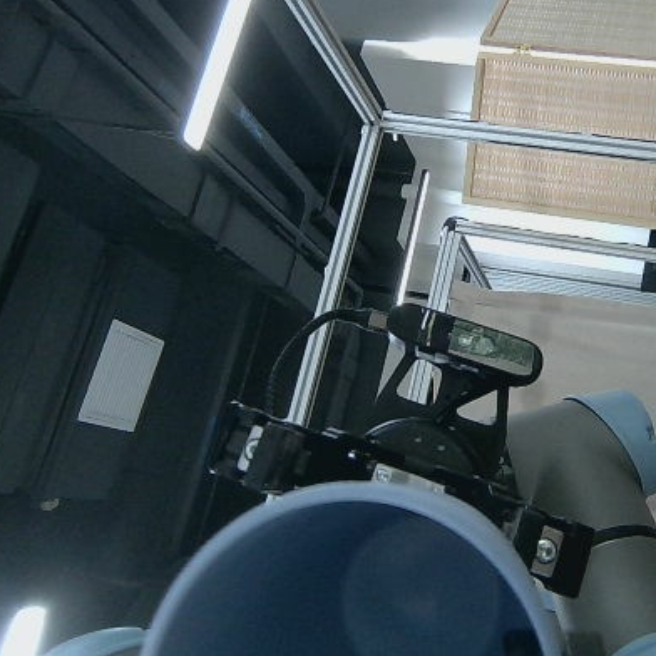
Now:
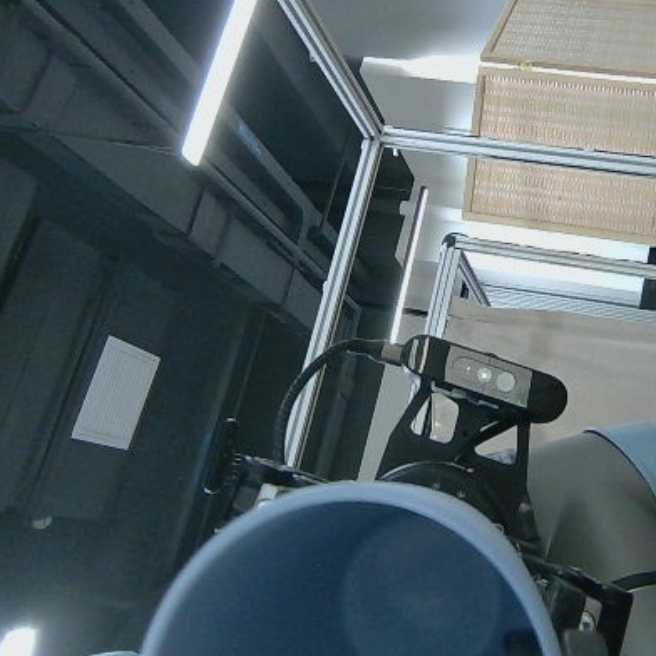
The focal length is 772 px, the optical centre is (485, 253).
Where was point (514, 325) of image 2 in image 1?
[514, 308]
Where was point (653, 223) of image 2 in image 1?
[652, 207]
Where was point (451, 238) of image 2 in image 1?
[451, 222]
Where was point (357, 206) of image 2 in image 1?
[357, 190]
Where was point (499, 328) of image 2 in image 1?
[499, 311]
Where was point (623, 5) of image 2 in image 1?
out of view
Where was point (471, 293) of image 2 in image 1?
[472, 277]
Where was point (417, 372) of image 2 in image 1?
moved
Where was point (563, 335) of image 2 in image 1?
[562, 318]
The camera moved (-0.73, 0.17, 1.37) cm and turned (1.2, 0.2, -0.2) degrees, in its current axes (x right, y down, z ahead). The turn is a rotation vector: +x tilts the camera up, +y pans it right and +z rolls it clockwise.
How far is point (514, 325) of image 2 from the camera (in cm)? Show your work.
In image 1: (514, 308)
Lens distortion: small
Without the rotation = (514, 308) rotated by (-1.2, -0.2, 0.2) degrees = (511, 324)
Shift in x = 511 - 514 = -3 px, too small to triangulate
Depth by eye ≈ 195.8 cm
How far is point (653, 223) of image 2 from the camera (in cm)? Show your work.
In image 1: (652, 207)
Lens distortion: small
Without the rotation = (652, 207) rotated by (-1.2, -0.2, 0.2) degrees = (649, 224)
Shift in x = 649 - 653 = -4 px, too small to triangulate
Depth by eye ≈ 188.5 cm
